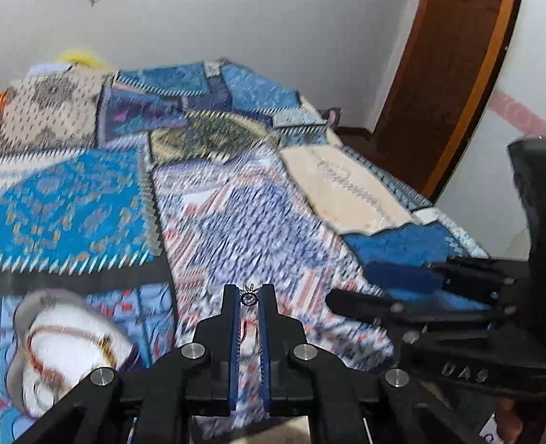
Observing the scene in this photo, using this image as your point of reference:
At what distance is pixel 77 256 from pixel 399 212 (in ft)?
1.26

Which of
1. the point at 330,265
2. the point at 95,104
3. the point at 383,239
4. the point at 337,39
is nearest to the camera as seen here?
the point at 330,265

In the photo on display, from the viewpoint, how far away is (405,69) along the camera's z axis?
1.81 m

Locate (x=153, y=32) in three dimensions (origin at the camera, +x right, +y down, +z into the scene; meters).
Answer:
(-0.554, -0.910, 1.122)

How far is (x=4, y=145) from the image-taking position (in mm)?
378

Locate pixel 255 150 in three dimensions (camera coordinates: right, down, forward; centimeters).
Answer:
(-2.2, -9.2, 37.3)

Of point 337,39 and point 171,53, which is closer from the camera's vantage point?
point 171,53

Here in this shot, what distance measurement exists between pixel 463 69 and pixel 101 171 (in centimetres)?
195.6

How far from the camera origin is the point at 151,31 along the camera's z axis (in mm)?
1109

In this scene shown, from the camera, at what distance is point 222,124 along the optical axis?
0.53m

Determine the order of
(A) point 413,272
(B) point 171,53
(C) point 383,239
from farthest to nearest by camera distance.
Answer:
1. (B) point 171,53
2. (C) point 383,239
3. (A) point 413,272

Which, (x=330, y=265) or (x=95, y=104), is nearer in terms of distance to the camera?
(x=330, y=265)

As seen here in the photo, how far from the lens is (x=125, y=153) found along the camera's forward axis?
412 millimetres

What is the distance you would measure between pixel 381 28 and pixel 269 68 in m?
0.93

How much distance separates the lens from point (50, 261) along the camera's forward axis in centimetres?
21.5

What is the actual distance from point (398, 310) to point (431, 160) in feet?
6.32

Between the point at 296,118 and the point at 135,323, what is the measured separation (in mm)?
603

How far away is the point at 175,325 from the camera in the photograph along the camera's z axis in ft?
0.68

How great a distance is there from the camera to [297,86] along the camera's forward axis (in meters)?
1.75

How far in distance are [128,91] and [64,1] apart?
35.49 inches

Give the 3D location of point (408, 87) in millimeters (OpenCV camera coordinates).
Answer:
(996, -966, 1829)

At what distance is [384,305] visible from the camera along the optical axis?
14.3cm

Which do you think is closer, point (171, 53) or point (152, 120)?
point (152, 120)
